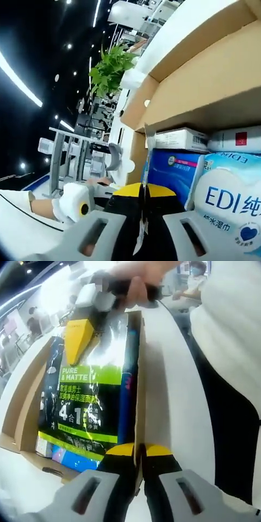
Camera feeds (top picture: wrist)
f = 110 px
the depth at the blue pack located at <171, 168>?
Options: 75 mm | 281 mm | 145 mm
145 mm
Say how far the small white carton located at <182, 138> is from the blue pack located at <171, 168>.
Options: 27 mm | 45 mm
45 mm
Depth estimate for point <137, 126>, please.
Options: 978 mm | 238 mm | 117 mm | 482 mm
238 mm
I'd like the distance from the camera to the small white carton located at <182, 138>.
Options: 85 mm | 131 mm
131 mm
